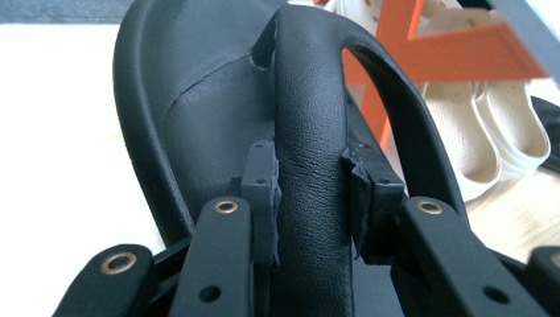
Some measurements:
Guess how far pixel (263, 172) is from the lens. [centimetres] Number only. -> 8.2
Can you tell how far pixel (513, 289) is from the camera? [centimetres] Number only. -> 5.0
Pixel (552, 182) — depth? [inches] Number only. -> 15.0
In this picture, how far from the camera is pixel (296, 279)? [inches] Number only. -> 3.3
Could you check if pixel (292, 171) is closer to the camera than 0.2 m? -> yes
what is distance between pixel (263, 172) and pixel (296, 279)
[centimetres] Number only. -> 3.3
